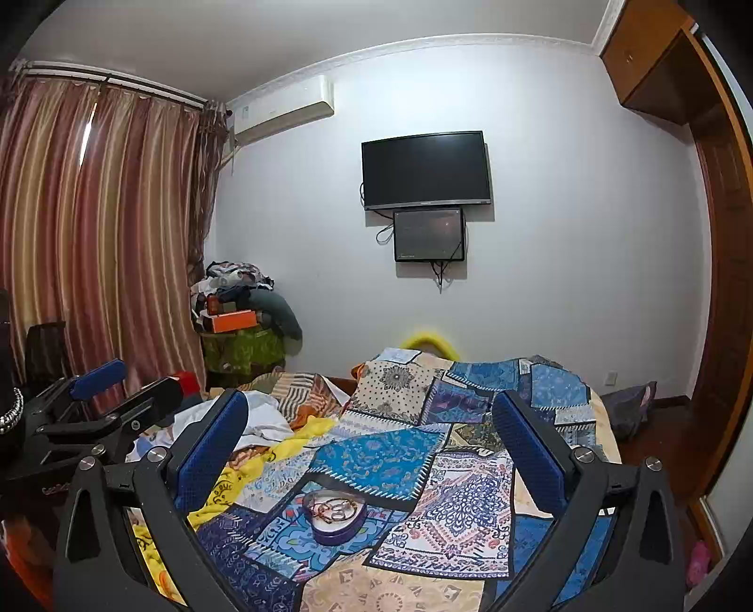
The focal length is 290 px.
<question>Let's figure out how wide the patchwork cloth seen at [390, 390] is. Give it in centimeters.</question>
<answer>22.0cm.</answer>
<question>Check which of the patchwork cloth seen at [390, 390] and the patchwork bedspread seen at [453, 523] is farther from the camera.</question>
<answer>The patchwork cloth.</answer>
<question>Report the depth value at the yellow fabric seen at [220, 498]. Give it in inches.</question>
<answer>19.6in.</answer>
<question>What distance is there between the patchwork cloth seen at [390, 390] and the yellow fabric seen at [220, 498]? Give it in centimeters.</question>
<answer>57.2cm.</answer>
